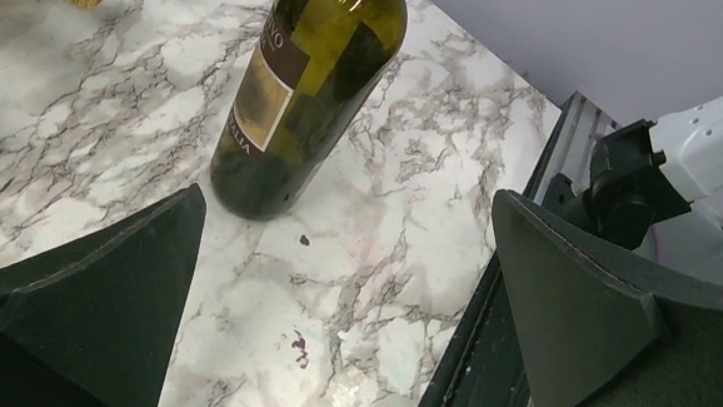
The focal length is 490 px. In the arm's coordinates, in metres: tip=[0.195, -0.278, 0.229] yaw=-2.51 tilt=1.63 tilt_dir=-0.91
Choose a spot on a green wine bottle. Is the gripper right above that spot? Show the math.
Green wine bottle: pixel (308, 70)
Spot straight below the gripper: (200, 395)
Offset right in the picture ≈ -0.005 m, after correcting for the viewing angle (in raw pixels, the point is right of the landing spot)
Offset up in the picture ≈ 0.115 m
Picture right, in the arm's axes = (cos(yaw), sin(yaw)) = (cos(-2.51), sin(-2.51)) = (-0.807, -0.590)
Picture up, in the arm's axes = (-sin(yaw), cos(yaw)) = (0.590, -0.807)
Move = offset right × picture right + offset up × picture up = -0.005 × (-0.807, -0.590) + 0.115 × (0.590, -0.807) = (0.072, -0.090) m
New position = tip + move = (0.195, -0.278) + (0.072, -0.090) = (0.267, -0.368) m
Length of the move = √(0.072² + (-0.090)²) = 0.115 m
Lined up (within 0.02 m)? 0.115 ≥ 0.02, so no
